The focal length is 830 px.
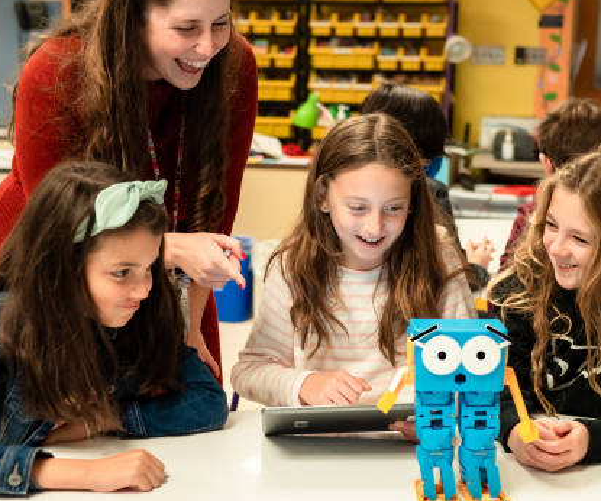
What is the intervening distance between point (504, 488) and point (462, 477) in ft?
0.20

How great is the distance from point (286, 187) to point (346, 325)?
9.58 feet

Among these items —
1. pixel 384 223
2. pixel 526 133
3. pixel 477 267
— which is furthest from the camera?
pixel 526 133

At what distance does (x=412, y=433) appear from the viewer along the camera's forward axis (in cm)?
120

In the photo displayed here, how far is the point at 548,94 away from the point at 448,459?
14.8ft

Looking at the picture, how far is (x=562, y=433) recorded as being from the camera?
1.14 metres

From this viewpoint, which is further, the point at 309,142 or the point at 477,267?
the point at 309,142

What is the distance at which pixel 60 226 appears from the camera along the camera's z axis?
1128 mm

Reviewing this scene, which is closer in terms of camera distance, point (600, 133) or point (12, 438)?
point (12, 438)

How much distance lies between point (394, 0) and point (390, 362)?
3749 millimetres

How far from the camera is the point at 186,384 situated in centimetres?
128

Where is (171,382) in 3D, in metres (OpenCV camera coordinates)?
(-0.19, 0.20, 1.25)

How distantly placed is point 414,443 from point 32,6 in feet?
16.0

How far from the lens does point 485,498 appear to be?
101 cm

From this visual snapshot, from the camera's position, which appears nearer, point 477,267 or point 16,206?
point 16,206

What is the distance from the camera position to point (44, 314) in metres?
1.12

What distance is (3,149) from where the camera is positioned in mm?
4533

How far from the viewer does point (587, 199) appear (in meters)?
1.33

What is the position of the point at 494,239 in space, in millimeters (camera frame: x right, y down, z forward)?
(677, -38, 2880)

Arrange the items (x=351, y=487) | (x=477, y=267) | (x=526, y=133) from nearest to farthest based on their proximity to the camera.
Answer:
(x=351, y=487) → (x=477, y=267) → (x=526, y=133)

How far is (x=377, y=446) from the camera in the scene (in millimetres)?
1203

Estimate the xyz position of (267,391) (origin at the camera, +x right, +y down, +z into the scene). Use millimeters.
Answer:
(-55, 233, 1370)

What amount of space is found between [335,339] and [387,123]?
1.30 feet
